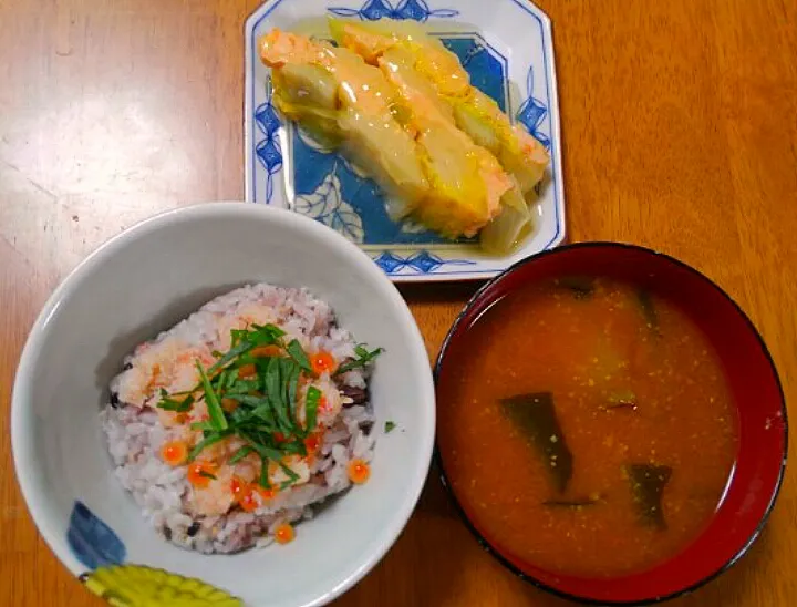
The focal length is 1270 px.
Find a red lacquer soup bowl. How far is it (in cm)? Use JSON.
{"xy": [744, 392], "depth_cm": 41.9}
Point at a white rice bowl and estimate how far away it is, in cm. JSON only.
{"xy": [154, 306], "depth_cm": 39.8}
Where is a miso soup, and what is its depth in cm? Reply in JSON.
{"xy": [587, 428], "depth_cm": 41.3}
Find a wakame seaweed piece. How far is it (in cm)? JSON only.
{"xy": [542, 432], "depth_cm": 41.1}
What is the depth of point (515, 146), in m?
0.455
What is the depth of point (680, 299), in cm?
42.4
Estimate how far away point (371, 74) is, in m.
0.463
